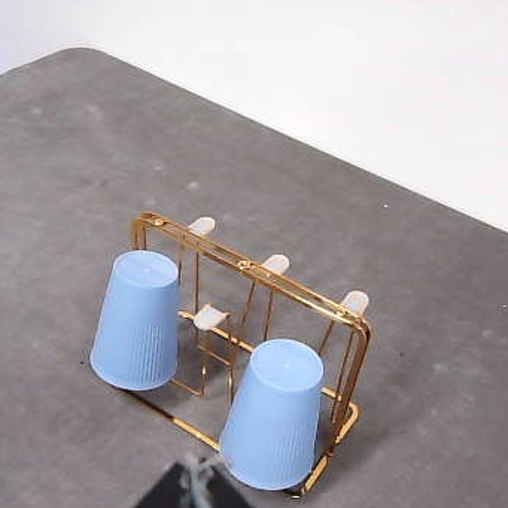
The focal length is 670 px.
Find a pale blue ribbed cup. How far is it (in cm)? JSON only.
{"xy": [133, 356], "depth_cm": 55.9}
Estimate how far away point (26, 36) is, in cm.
118.5
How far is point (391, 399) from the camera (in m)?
0.669
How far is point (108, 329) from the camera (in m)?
0.555
